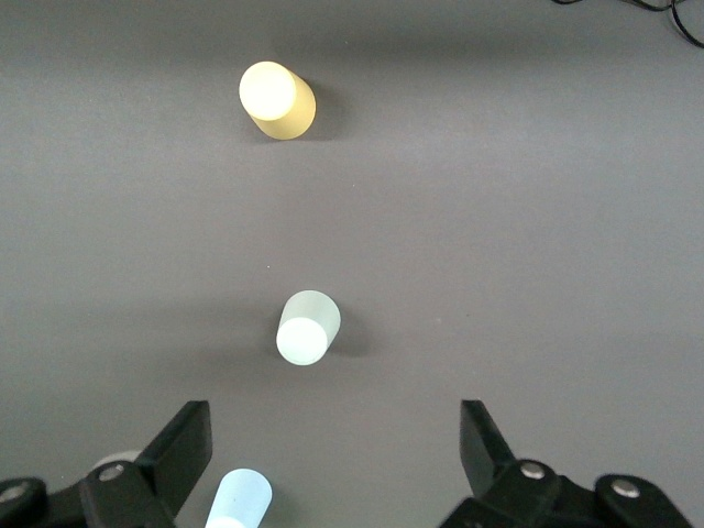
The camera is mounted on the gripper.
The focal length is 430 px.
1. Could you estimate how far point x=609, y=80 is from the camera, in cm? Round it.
49 centimeters.
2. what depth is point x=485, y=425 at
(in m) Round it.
0.13 meters.
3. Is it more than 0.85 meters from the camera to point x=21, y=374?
No.
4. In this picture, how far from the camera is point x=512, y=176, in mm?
509 millimeters.
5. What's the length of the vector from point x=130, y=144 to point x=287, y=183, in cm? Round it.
20 centimeters.
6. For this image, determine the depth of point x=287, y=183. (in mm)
519 millimeters.
